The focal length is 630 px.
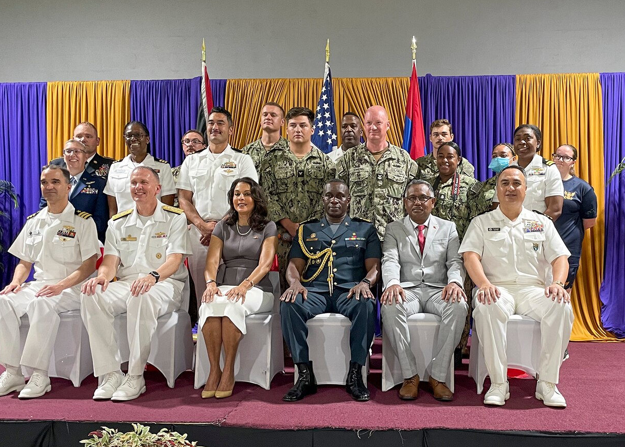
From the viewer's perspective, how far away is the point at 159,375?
4.07 m

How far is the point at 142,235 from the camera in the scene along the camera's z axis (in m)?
3.93

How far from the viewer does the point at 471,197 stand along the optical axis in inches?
167

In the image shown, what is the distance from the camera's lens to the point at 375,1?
6556mm

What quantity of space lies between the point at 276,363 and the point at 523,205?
81.6 inches

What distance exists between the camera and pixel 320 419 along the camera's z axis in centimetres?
299

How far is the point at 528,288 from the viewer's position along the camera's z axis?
3.61 m

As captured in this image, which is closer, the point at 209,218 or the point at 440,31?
the point at 209,218

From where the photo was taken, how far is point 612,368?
425 centimetres

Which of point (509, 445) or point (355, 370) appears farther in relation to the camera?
point (355, 370)

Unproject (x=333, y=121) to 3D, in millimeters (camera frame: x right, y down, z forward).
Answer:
(187, -924, 5719)

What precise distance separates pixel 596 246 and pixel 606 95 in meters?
1.43

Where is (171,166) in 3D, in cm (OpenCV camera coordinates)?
(-144, -58, 644)

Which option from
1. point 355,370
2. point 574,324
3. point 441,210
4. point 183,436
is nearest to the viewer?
point 183,436

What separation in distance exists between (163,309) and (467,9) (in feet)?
15.1

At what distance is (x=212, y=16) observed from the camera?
6.70 metres

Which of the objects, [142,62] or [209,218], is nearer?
[209,218]

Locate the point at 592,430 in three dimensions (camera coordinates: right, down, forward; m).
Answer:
(1.24, 0.92, 2.81)

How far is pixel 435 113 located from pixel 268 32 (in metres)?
1.98

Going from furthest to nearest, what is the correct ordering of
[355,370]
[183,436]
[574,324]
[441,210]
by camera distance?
1. [574,324]
2. [441,210]
3. [355,370]
4. [183,436]

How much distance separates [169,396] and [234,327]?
0.52 meters

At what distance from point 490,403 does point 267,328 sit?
1283 mm

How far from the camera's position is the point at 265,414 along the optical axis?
3092 millimetres
